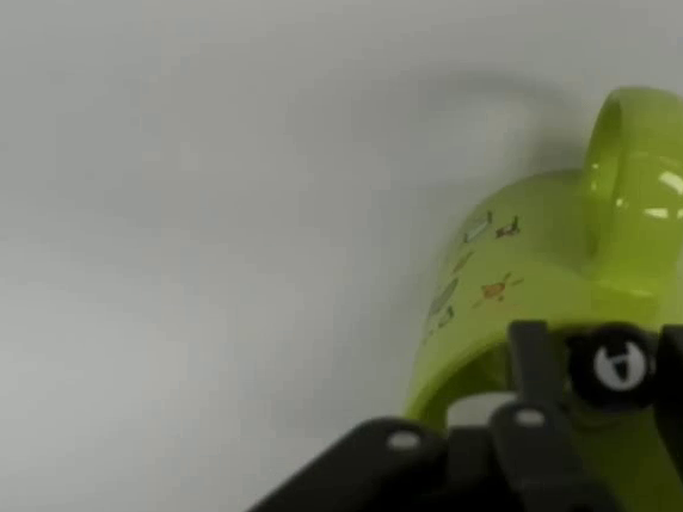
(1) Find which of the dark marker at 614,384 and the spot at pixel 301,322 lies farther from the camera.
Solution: the spot at pixel 301,322
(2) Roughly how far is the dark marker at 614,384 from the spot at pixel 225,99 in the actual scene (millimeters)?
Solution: 155 millimeters
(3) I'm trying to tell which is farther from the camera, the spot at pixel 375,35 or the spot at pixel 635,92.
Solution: the spot at pixel 375,35
